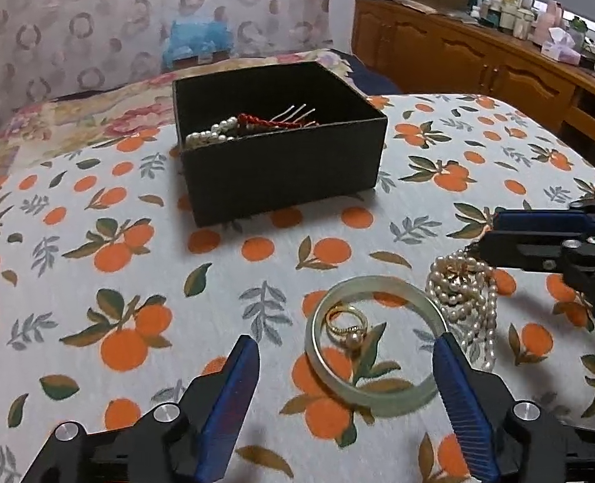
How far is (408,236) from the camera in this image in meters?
0.22

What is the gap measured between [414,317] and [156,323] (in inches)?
5.24

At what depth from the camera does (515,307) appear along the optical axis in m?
0.18

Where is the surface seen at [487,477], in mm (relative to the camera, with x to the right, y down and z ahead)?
(39, 51, 57)

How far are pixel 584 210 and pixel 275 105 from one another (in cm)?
25.5

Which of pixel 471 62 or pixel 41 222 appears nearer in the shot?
pixel 41 222

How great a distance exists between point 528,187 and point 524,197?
21mm

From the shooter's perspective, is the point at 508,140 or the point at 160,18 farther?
the point at 160,18

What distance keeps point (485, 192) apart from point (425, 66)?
64.03 inches

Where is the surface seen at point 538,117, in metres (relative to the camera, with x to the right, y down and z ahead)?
(0.885, -0.480, 1.079)

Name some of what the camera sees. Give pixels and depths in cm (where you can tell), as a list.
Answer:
- pale green bangle (376,346)
- bed cover (54,262): 20.2 cm
- open black box (283,145): 20.2 cm

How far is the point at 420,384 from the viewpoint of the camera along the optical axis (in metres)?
0.15

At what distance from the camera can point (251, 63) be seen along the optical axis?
127.7 cm

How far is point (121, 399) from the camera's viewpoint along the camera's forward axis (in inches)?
5.64

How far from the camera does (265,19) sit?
179.2cm

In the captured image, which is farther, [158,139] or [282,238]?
[158,139]

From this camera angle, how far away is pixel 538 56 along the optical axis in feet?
3.26

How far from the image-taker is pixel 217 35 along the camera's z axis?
1.73 m
